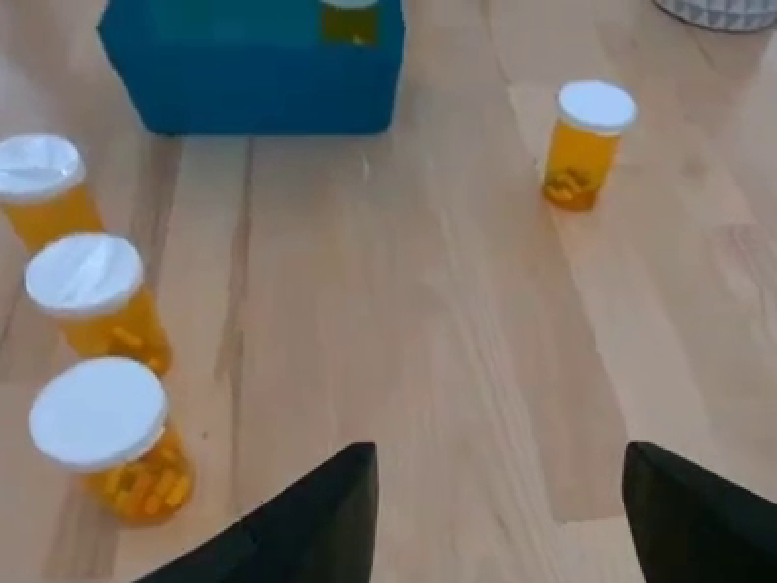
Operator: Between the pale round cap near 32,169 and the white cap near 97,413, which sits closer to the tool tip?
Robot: the white cap
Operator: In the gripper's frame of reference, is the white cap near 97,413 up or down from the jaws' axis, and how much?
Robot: down by 0.042 m
